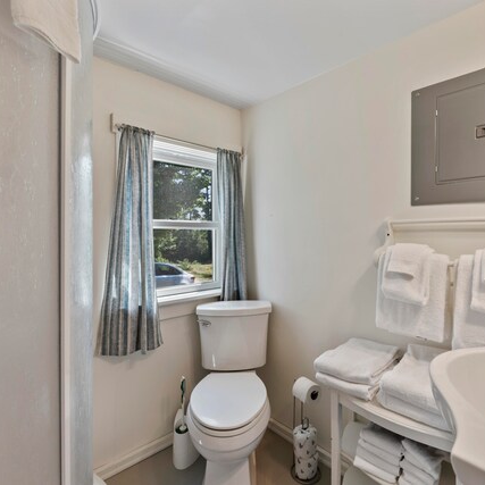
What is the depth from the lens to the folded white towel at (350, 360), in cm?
129.7
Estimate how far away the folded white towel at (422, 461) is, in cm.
108.0
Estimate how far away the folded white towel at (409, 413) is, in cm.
105.2
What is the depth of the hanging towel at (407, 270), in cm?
124.4
